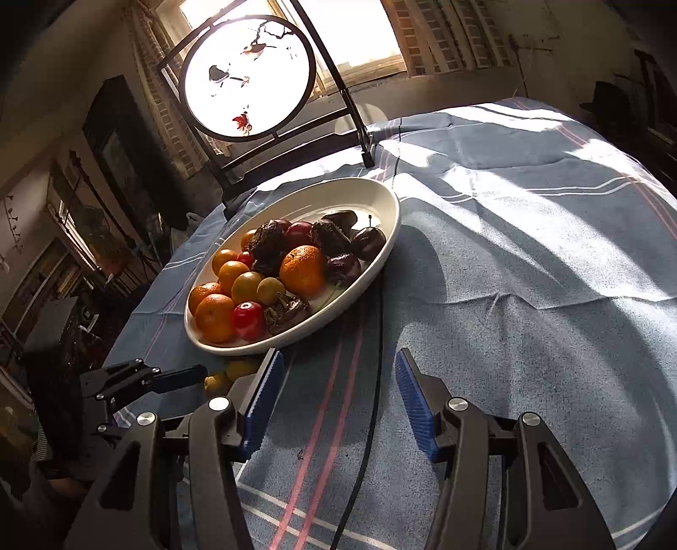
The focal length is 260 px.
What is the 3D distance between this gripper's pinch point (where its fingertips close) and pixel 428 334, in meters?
0.058

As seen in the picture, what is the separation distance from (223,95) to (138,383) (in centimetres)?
54.3

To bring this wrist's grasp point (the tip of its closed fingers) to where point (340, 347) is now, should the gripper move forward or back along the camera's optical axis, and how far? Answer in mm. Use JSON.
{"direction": "forward", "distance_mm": 53}

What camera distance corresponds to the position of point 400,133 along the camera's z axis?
497mm

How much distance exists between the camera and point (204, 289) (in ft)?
0.776

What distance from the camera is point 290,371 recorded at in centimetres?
18.3

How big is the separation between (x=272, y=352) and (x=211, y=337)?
0.124 meters

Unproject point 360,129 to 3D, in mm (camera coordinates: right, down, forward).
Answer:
(38, -295, 421)

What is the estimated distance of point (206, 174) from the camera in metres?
1.273

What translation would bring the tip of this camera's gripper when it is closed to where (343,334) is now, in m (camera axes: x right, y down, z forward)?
(0.001, -0.003, 0.060)

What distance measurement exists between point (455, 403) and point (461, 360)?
6.4 cm

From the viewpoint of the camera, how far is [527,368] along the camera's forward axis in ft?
0.360

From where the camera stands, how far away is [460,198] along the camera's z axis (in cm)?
24.7

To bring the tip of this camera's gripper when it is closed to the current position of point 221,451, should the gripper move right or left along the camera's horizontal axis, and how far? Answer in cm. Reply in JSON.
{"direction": "left", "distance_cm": 3.4}

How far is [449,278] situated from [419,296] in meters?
0.026

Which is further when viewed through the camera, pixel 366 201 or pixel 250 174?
pixel 250 174

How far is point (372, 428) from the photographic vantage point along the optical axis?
131 mm

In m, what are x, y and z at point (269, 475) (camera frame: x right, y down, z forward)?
(-0.044, 0.117, 0.127)

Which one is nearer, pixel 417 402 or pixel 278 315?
pixel 417 402

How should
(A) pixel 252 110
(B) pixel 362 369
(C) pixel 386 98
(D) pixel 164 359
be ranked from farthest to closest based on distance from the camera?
1. (C) pixel 386 98
2. (A) pixel 252 110
3. (D) pixel 164 359
4. (B) pixel 362 369

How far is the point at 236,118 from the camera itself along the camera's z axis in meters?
0.434

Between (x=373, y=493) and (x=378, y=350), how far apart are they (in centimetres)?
9.2

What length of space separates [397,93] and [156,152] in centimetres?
147.1

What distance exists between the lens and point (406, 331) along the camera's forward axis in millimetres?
154

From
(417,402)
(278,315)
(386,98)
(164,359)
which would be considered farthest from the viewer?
(386,98)

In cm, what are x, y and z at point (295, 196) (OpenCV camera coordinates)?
(-6.3, -12.8, 34.6)

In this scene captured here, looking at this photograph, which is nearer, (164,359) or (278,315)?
(278,315)
